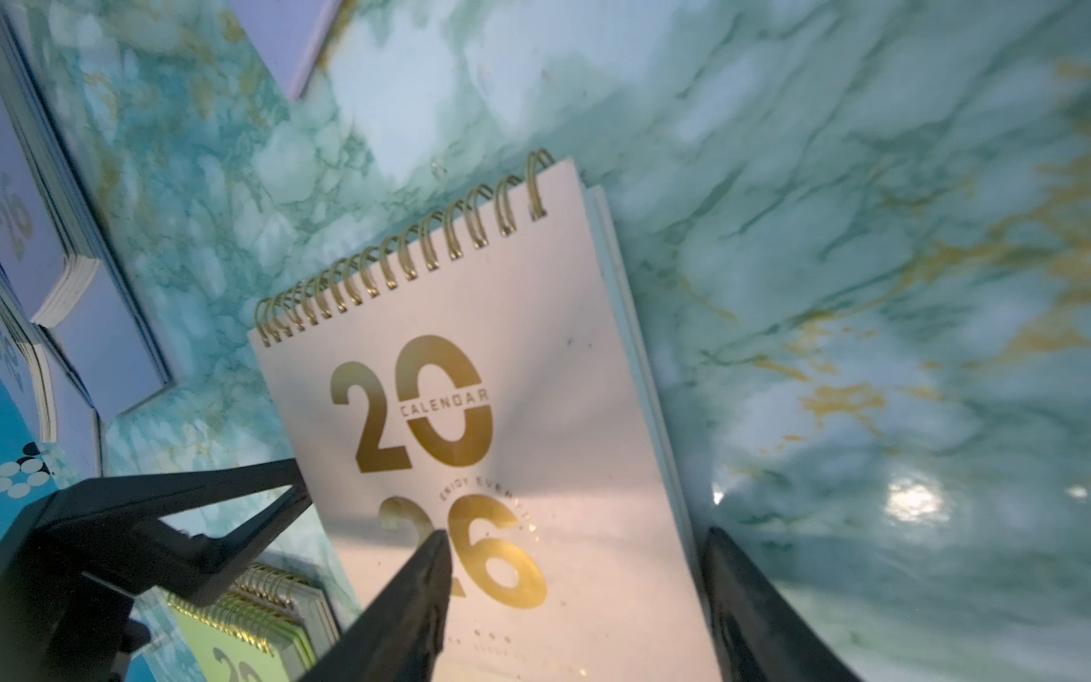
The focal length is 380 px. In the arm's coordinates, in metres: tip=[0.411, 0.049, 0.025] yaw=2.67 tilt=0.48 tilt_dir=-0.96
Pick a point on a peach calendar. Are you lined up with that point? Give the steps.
Peach calendar: at (530, 383)
Where the gripper would land: (578, 534)
Error right in the picture ≈ -0.013 m
Error up in the picture ≈ 0.037 m
Picture right, in the arm's axes = (cos(yaw), sin(yaw)) = (cos(2.67), sin(2.67)) = (-0.891, 0.454)
Picture up, in the arm's axes = (-sin(yaw), cos(yaw)) = (-0.454, -0.891)
Move = error right · picture right + error up · picture up = -0.013 · (-0.891, 0.454) + 0.037 · (-0.454, -0.891) = (-0.005, -0.039) m
New position = tip + move = (0.411, 0.049) + (-0.005, -0.039) = (0.406, 0.010) m
Length of the move = √((-0.005)² + (-0.039)²) = 0.039 m
Lined up (within 0.02 m)? 0.039 ≥ 0.02, so no
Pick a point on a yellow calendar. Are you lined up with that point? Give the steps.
Yellow calendar: at (247, 651)
Where the gripper would land: (578, 534)
Error right in the picture ≈ -0.181 m
Error up in the picture ≈ -0.124 m
Picture right, in the arm's axes = (cos(yaw), sin(yaw)) = (cos(2.67), sin(2.67)) = (-0.891, 0.454)
Picture up, in the arm's axes = (-sin(yaw), cos(yaw)) = (-0.454, -0.891)
Move = error right · picture right + error up · picture up = -0.181 · (-0.891, 0.454) + (-0.124) · (-0.454, -0.891) = (0.218, 0.028) m
New position = tip + move = (0.411, 0.049) + (0.218, 0.028) = (0.629, 0.077) m
Length of the move = √(0.218² + 0.028²) = 0.220 m
Lined up (within 0.02 m)? 0.220 ≥ 0.02, so no
